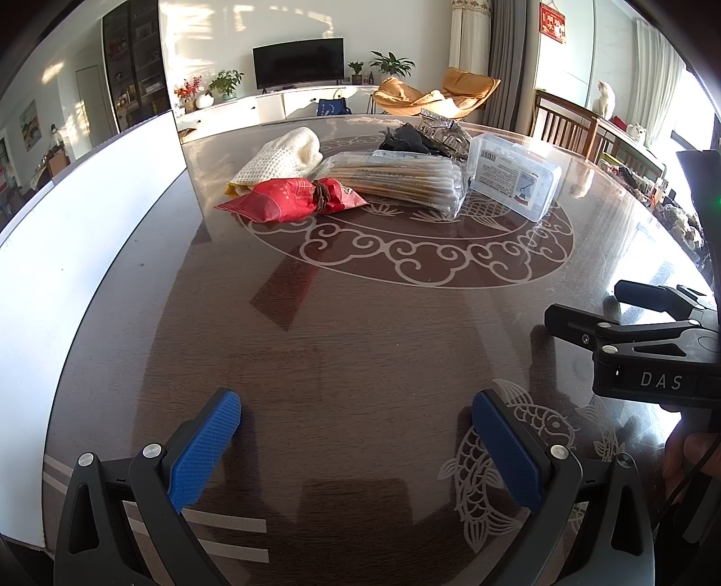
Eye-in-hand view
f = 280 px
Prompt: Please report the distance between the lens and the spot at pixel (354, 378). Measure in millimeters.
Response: Roughly 123 mm.

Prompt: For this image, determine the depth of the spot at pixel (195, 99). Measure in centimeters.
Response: Estimated at 187 cm.

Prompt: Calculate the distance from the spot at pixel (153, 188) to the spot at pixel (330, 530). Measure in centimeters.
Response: It's about 37 cm.

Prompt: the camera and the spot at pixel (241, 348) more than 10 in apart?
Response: no

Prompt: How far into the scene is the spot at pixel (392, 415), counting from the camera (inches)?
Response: It's 4 in away.

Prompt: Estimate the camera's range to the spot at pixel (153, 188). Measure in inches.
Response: I'd say 10 in.

